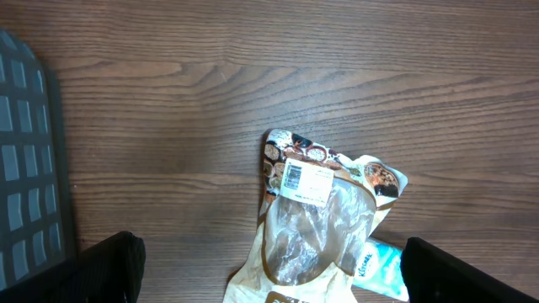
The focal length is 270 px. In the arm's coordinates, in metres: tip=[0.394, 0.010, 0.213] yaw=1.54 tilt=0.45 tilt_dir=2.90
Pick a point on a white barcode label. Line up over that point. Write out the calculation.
White barcode label: at (307, 178)
Spot straight below the gripper: (250, 179)
Offset right in the image ≈ 0.055 m
Offset up in the image ≈ 0.006 m
Image right, in the arm's axes = (cos(yaw), sin(yaw)) = (cos(1.54), sin(1.54)) = (0.031, 1.000)
Image up, in the arm's axes = (-sin(yaw), cos(yaw)) = (-1.000, 0.031)
Move = offset right × image right + offset up × image up = 0.055 × (0.031, 1.000) + 0.006 × (-1.000, 0.031) = (-0.004, 0.055) m
New position = tip + move = (0.394, 0.010) + (-0.004, 0.055) = (0.390, 0.065) m
Distance to move = √((-0.004)² + 0.055²) = 0.055 m
Lined up already (within 0.02 m)? 0.055 ≥ 0.02, so no
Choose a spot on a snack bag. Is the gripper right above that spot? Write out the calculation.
Snack bag: at (332, 194)
Spot straight below the gripper: (250, 179)
Offset right in the image ≈ 0.079 m
Offset up in the image ≈ -0.011 m
Image right, in the arm's axes = (cos(yaw), sin(yaw)) = (cos(1.54), sin(1.54)) = (0.031, 1.000)
Image up, in the arm's axes = (-sin(yaw), cos(yaw)) = (-1.000, 0.031)
Move = offset right × image right + offset up × image up = 0.079 × (0.031, 1.000) + (-0.011) × (-1.000, 0.031) = (0.013, 0.079) m
New position = tip + move = (0.394, 0.010) + (0.013, 0.079) = (0.407, 0.089) m
Distance to move = √(0.013² + 0.079²) = 0.080 m
Lined up (within 0.02 m)? 0.080 ≥ 0.02, so no
